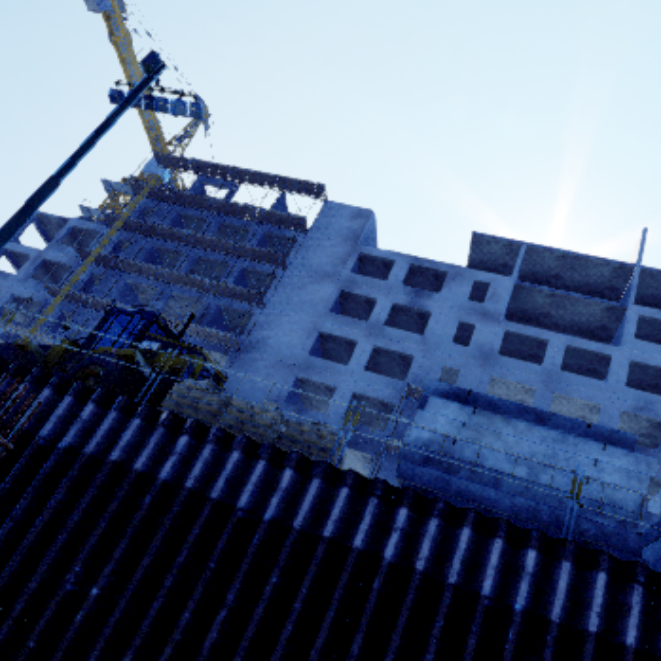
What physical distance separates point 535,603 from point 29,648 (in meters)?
7.43

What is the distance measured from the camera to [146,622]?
8.48 metres

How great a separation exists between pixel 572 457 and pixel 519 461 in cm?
91

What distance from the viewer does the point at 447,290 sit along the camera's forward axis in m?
44.0

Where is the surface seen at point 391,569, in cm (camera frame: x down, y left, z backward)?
(362, -92, -875)

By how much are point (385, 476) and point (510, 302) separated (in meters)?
18.0

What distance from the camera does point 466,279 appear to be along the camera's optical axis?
44493 millimetres

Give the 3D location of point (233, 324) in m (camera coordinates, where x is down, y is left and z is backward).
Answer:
(-0.19, 7.42, -47.29)

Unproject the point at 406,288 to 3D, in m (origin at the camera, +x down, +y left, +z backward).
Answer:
(-2.75, -5.50, -44.41)

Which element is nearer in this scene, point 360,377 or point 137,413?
point 137,413

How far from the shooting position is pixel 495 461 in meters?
10.4

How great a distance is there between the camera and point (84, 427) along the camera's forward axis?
10823 mm

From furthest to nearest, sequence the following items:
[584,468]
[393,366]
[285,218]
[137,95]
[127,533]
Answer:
[285,218] > [393,366] > [137,95] > [584,468] > [127,533]

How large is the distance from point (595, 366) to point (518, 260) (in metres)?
9.61

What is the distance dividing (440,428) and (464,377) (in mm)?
29039

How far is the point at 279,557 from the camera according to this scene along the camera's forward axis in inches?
352

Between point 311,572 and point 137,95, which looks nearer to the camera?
point 311,572

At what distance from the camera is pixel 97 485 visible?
999cm

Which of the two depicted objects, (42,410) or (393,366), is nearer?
(42,410)

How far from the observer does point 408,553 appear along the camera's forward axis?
29.4 ft

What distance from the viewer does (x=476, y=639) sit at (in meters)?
7.97

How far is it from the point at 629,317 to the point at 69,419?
39.2 m

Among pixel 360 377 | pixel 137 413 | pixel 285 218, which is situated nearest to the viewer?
pixel 137 413
